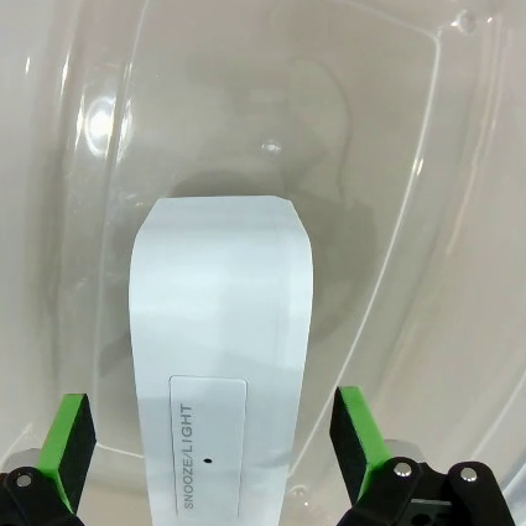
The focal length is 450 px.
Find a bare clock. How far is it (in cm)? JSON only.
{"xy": [222, 313], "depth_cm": 10.9}
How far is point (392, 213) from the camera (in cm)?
16.9
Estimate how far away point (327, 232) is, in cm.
17.5
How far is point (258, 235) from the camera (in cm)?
11.3
